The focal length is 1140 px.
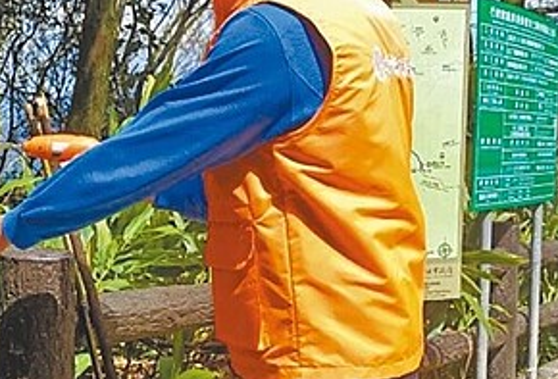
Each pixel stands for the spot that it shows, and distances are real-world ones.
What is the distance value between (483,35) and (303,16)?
266cm

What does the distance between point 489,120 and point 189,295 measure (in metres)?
1.68

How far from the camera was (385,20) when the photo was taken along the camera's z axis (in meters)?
1.83

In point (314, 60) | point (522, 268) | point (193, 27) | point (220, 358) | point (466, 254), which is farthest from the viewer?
point (193, 27)

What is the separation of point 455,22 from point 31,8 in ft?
20.5

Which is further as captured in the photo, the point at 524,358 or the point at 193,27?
the point at 193,27

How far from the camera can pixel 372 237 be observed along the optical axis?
177 cm

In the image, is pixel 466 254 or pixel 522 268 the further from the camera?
pixel 522 268

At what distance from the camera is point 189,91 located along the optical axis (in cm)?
167

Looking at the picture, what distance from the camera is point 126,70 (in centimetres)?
825

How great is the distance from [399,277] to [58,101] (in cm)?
713

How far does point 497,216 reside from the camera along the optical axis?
16.1 ft

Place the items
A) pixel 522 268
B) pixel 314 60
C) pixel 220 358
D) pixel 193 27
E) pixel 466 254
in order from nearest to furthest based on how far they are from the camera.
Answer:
pixel 314 60 → pixel 220 358 → pixel 466 254 → pixel 522 268 → pixel 193 27

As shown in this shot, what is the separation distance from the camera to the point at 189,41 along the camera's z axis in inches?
288

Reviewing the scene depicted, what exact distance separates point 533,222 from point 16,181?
2.47 m

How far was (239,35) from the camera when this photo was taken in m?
1.66

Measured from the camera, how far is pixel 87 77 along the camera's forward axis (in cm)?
683

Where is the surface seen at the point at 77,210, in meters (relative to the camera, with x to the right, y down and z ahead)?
(-0.30, 0.03, 1.67)

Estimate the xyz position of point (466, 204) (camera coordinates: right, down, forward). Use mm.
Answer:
(684, 54, 4261)

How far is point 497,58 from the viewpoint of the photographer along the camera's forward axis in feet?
14.3

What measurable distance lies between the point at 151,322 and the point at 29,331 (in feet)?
2.39

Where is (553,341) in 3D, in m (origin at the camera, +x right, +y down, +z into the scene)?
(1.41, 0.78, 6.09)

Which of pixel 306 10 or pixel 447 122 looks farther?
pixel 447 122
